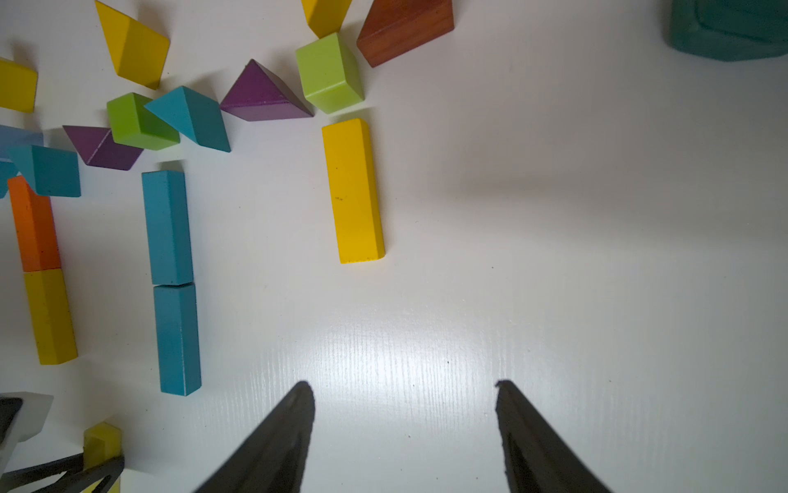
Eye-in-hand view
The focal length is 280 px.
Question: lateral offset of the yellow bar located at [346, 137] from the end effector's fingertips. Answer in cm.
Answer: 4cm to the left

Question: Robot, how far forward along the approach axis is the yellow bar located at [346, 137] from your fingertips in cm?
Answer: 13cm

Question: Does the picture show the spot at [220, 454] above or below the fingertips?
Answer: below

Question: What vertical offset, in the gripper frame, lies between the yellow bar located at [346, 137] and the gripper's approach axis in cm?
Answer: 6cm up

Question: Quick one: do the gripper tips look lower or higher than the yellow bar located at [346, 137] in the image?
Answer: lower

